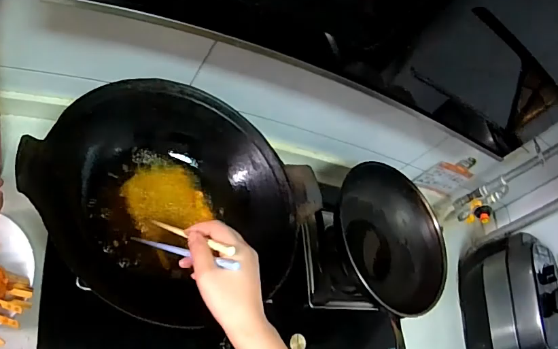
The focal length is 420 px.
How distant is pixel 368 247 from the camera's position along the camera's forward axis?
2.759 feet

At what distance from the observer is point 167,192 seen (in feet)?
2.024

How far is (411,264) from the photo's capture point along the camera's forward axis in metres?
0.866

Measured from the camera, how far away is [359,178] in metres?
0.889

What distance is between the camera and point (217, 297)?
0.389 m

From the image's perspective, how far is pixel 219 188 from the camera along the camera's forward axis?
2.185 ft

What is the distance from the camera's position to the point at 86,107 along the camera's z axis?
509 millimetres

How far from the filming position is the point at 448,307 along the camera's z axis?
1.059m

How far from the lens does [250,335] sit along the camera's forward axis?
382 mm
